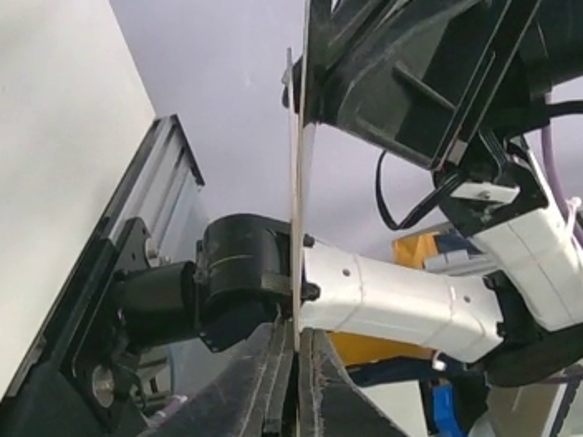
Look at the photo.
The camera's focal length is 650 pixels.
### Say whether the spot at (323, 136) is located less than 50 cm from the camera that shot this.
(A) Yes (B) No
(B) No

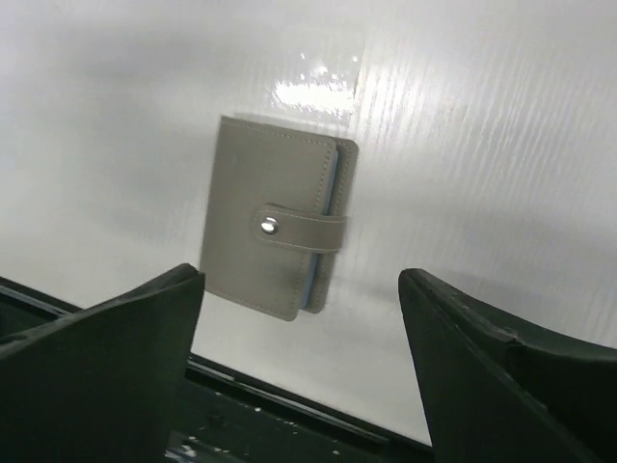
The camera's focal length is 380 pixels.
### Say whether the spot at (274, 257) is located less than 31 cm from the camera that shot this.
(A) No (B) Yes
(B) Yes

